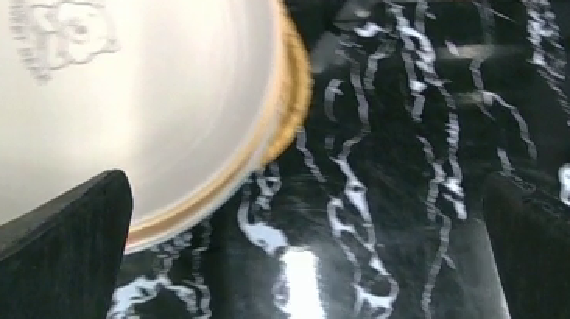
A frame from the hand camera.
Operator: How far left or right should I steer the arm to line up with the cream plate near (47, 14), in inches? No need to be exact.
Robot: 5 in left
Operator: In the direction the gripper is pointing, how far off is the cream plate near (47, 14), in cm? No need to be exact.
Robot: 14 cm
